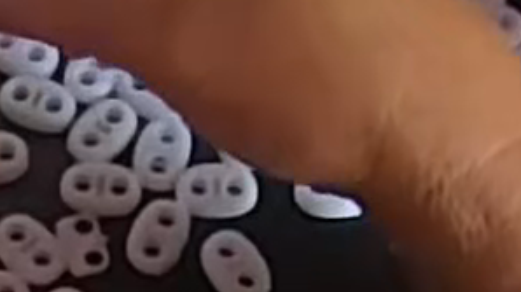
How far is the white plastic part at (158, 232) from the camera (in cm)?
36.0
